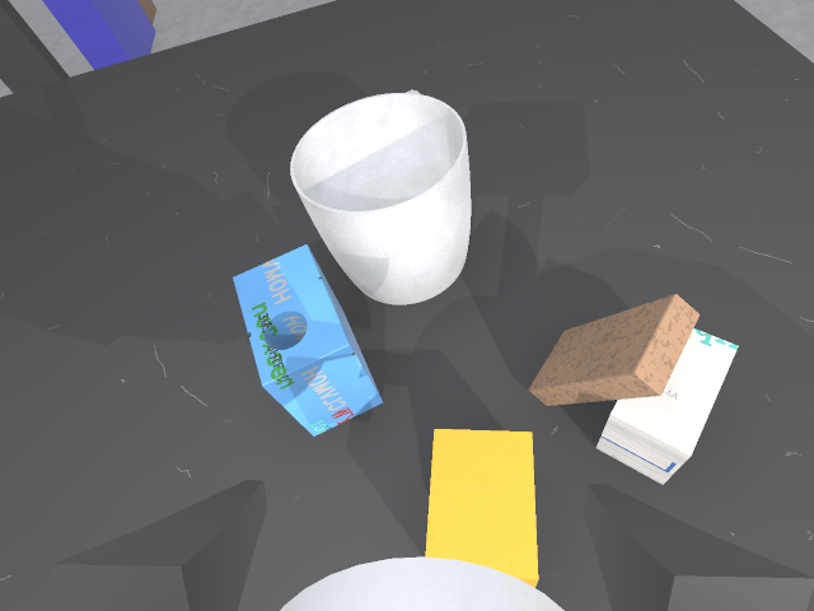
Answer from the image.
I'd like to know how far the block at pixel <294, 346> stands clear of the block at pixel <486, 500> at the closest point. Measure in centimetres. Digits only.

4.6

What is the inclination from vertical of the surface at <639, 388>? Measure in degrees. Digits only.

0

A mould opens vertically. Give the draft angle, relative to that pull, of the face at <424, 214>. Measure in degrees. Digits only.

0

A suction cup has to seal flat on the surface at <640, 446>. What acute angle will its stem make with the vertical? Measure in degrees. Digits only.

90

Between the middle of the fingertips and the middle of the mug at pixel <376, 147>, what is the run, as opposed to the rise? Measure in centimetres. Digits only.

17.8

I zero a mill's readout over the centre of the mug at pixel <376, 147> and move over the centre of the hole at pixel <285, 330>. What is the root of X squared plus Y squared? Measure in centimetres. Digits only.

10.2

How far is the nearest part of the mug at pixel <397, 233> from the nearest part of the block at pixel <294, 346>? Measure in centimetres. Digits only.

1.1

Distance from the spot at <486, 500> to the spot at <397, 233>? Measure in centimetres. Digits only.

12.6

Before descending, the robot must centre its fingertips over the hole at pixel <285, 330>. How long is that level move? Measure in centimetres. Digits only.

10.9

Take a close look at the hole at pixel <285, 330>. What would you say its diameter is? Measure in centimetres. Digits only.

2.1

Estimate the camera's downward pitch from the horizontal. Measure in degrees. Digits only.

55

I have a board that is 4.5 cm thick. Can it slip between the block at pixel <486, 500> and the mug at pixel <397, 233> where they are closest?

yes

